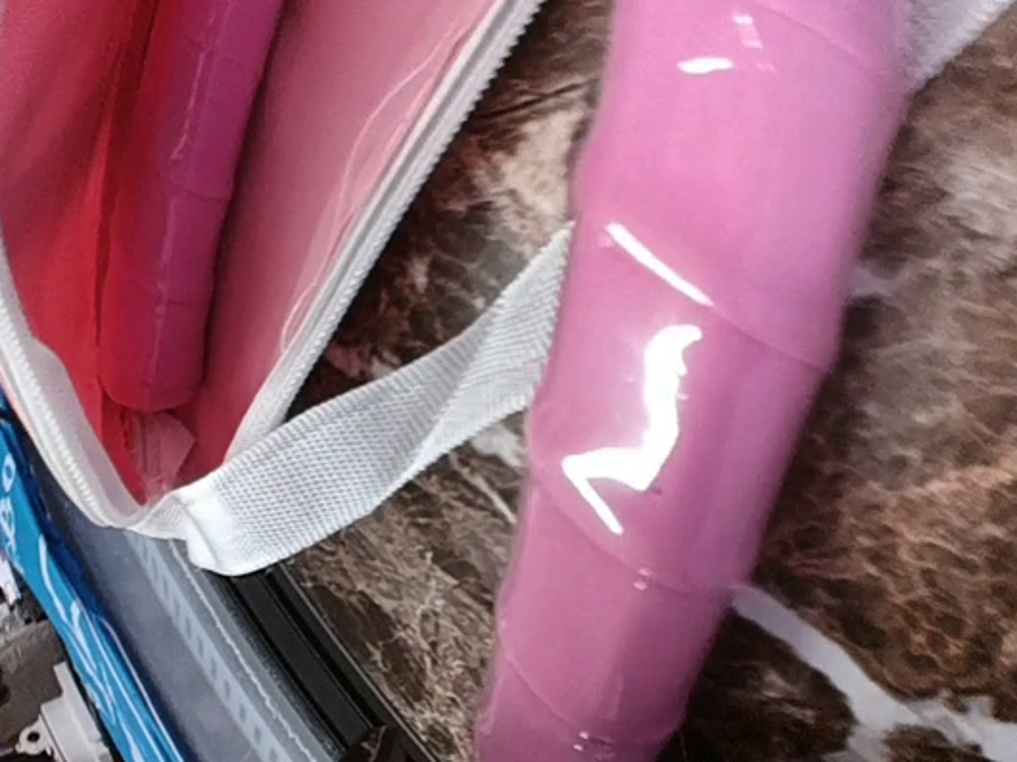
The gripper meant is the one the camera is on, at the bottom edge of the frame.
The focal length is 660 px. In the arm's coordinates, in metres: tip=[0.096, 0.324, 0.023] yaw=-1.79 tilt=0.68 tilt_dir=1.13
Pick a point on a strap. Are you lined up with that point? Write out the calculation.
Strap: pixel (334, 463)
Where the gripper would land if it went straight down: (529, 758)
Gap right in the image ≈ -0.035 m
Gap up in the image ≈ 0.042 m
Image right, in the arm's axes = (cos(yaw), sin(yaw)) = (cos(-1.79), sin(-1.79)) = (-0.217, -0.976)
Image up, in the arm's axes = (-sin(yaw), cos(yaw)) = (0.976, -0.217)
Move = gap right × image right + gap up × image up = -0.035 × (-0.217, -0.976) + 0.042 × (0.976, -0.217) = (0.049, 0.025) m
New position = tip + move = (0.096, 0.324) + (0.049, 0.025) = (0.145, 0.349) m
Distance to move = √(0.049² + 0.025²) = 0.055 m
Lined up (within 0.02 m)? 0.055 ≥ 0.02, so no
